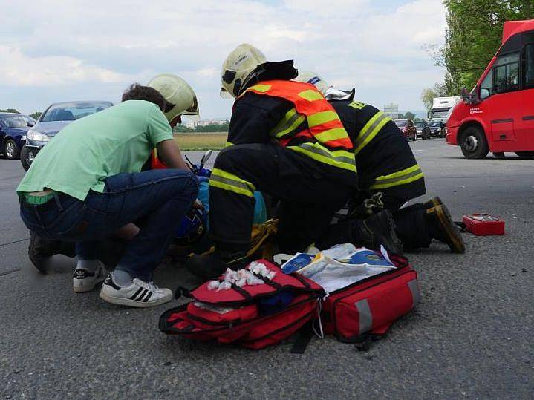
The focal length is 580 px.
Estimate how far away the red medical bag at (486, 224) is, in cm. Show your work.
Endpoints: (463, 223), (505, 223)
Actual span ≈ 33.6 cm
Span in pixels = 505 - 463 = 42 px
Distance from the camera = focal length × actual span / span in pixels = 580 × 33.6 / 42 = 464.0 cm
